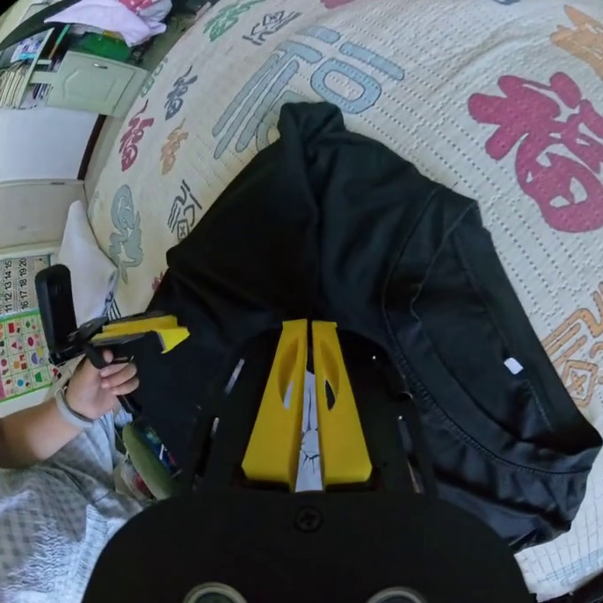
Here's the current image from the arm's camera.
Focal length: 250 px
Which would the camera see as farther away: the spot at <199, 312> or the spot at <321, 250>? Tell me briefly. The farther one is the spot at <199, 312>.
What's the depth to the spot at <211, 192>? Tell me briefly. Close to 21.8 cm.
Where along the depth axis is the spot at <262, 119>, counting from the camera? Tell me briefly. It's about 18.1 cm away.
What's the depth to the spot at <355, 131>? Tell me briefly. The depth is 14.9 cm.
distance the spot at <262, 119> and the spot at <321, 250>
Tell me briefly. About 13.1 cm, straight-line.
